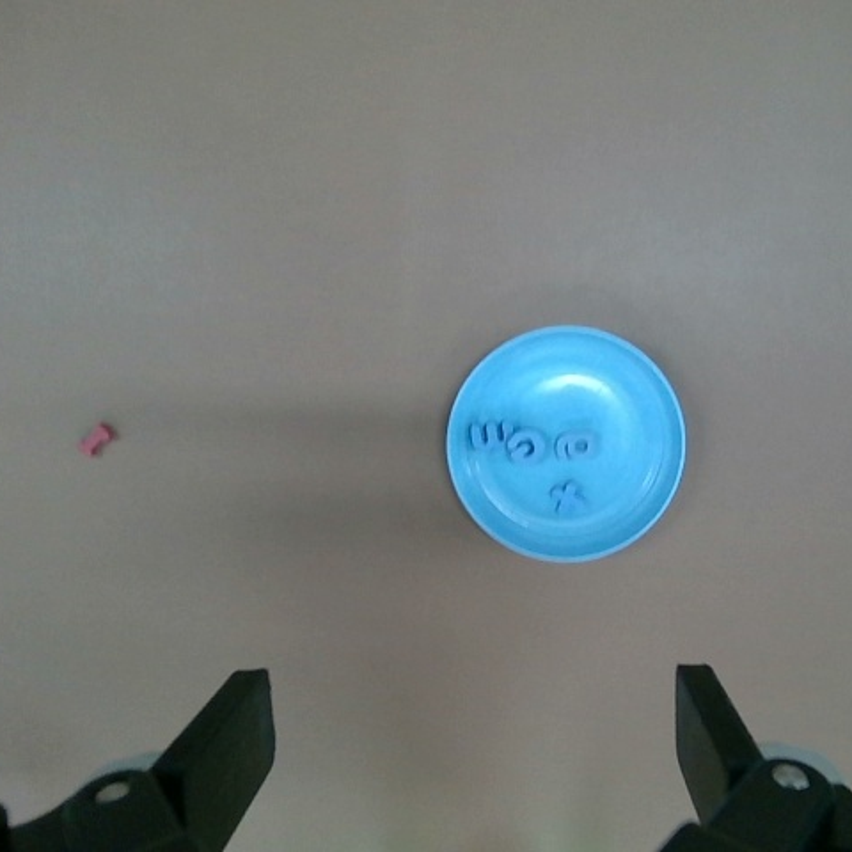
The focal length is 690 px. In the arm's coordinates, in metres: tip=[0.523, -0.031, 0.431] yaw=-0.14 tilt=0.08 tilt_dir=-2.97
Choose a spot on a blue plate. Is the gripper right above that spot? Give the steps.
Blue plate: pixel (568, 421)
Where the gripper would land: (539, 427)
Gap right in the image ≈ 0.026 m
Gap up in the image ≈ 0.005 m
Image right, in the arm's axes = (cos(yaw), sin(yaw)) = (cos(-0.14), sin(-0.14)) = (0.990, -0.140)
Image up, in the arm's axes = (-sin(yaw), cos(yaw)) = (0.140, 0.990)
Move = gap right × image right + gap up × image up = 0.026 × (0.990, -0.140) + 0.005 × (0.140, 0.990) = (0.026, 0.001) m
Goal = tip + move = (0.523, -0.031) + (0.026, 0.001) = (0.549, -0.030) m
Length of the move = √(0.026² + 0.001²) = 0.026 m
Lined up (within 0.02 m)? 0.026 ≥ 0.02, so no
